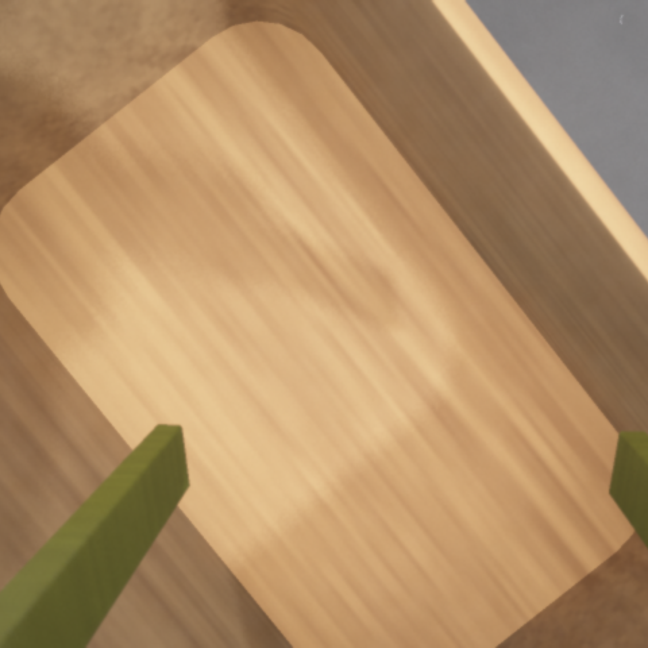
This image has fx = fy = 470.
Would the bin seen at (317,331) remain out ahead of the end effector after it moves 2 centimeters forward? Yep.
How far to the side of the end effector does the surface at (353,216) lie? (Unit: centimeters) 1.3 centimeters to the left.
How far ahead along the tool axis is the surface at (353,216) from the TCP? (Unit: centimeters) 6.4 centimeters.
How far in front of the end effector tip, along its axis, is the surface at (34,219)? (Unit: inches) 2.4 inches.
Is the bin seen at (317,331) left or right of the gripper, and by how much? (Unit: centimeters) 2.4 centimeters to the left.
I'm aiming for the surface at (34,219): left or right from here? Left.
